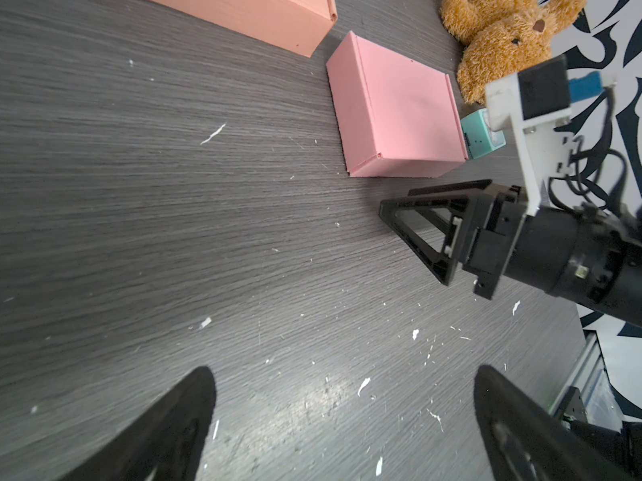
[INFO] lateral correction for the pink box at pixel 394,97: right: 0.052 metres
[INFO] gripper tip distance to the orange box at pixel 292,24: 0.238 metres
[INFO] the pink box at pixel 394,97 up/down from approach axis (gripper frame): up: 0.078 metres
[INFO] remaining stroke from fingertips to the pink box at pixel 394,97: 0.211 metres
